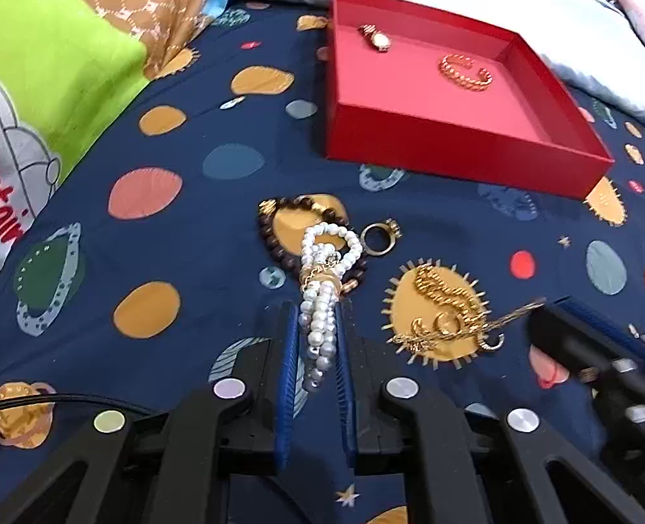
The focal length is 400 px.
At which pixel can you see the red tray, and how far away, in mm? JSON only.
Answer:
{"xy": [443, 149], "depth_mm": 254}

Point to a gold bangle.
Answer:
(465,71)

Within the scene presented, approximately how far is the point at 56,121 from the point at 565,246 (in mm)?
367

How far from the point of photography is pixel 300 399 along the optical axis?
0.595ft

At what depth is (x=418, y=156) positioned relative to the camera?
26.1 cm

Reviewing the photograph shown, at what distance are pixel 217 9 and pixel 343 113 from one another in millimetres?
274

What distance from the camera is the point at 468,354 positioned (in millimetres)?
209

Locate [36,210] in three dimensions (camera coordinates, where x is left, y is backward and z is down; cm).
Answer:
(18.6, -20.6, -2.7)

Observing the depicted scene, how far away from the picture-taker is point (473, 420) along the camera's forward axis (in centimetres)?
7.4

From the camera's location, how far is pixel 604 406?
9.0cm

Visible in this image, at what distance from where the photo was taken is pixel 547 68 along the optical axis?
336 millimetres

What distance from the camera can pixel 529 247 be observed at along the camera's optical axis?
0.254m

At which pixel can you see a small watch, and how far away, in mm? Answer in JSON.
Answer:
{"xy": [375, 38], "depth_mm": 364}

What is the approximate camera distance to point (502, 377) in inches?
8.01

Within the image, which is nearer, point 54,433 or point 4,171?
point 54,433

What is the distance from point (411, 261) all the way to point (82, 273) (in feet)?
0.627

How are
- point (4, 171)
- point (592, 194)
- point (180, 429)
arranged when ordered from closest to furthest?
point (180, 429) < point (4, 171) < point (592, 194)

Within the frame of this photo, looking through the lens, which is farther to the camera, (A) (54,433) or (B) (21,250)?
(B) (21,250)

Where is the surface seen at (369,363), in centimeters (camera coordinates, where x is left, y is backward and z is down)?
(-1.1, -9.0, 2.4)

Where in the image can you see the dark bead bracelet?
(267, 231)

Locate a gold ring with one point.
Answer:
(378, 235)

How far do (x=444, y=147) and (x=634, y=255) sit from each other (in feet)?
0.705

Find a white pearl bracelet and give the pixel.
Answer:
(325, 271)
